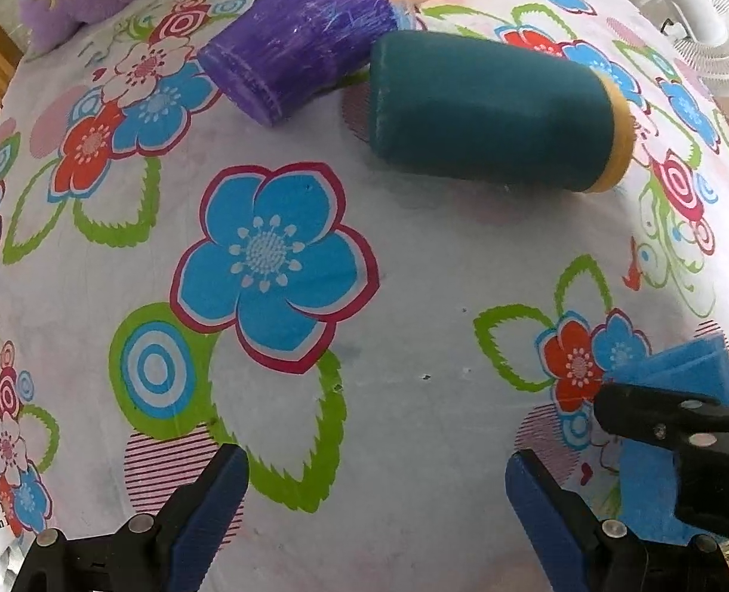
1. Guess how far pixel [114, 258] is from the lens.
a) 5.8 inches
b) 3.8 inches
a) 5.8 inches
2. distance camera pixel [138, 364]
a) 13.3 inches
b) 5.3 inches
c) 3.4 inches
d) 8.4 inches
b) 5.3 inches
3. Estimate the distance from the camera to pixel [397, 129].
a) 1.2 inches
b) 4.9 inches
c) 2.4 inches
b) 4.9 inches
4. Tell me if pixel [429, 108] is beyond 10 inches from the camera.
a) No
b) Yes
a) No
5. Along the viewing direction, how far away is pixel [256, 543]?
a) 2.4 inches
b) 17.8 inches
c) 4.7 inches
d) 9.1 inches
c) 4.7 inches
6. Estimate how far from the lens pixel [598, 276] is.
a) 6.0 inches
b) 4.0 inches
c) 9.0 inches
a) 6.0 inches
7. Distance between pixel [397, 129] and pixel [256, 543] please
a) 10.4 inches
b) 6.7 inches
c) 2.7 inches
d) 4.3 inches
b) 6.7 inches
8. From where this photo was taken, how far away is pixel [400, 303]?
a) 5.7 inches
b) 2.8 inches
a) 5.7 inches
